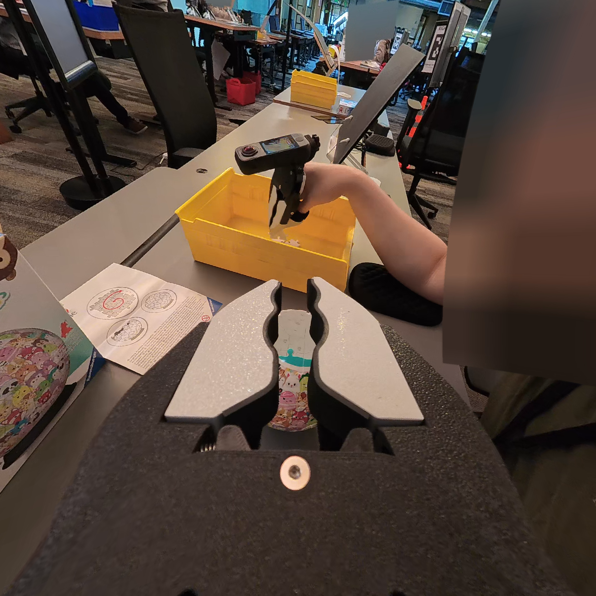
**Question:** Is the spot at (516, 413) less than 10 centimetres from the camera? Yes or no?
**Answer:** no

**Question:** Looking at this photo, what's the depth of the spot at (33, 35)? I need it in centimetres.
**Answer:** 163 centimetres

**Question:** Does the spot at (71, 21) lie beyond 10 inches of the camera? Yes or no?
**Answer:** yes

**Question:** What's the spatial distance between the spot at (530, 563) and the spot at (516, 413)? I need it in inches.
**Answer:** 15 inches

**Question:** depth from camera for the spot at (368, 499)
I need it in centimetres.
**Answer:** 5 centimetres

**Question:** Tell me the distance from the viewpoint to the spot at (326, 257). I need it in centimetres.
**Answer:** 38 centimetres

